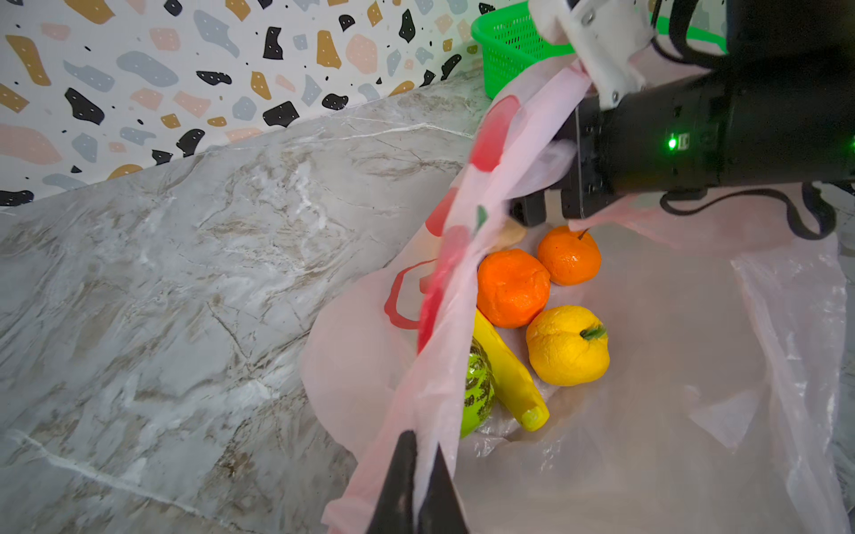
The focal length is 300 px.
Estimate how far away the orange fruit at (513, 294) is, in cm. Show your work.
Physical size ≈ 7.1 cm
Edges: (513, 249), (513, 328)
Apparent size = 328 − 249 = 79 px
Depth = focal length × physical size / apparent size = 300 × 7.1 / 79 = 27.0 cm
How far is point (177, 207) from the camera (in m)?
0.415
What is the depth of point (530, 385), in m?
0.240
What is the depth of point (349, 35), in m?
0.503
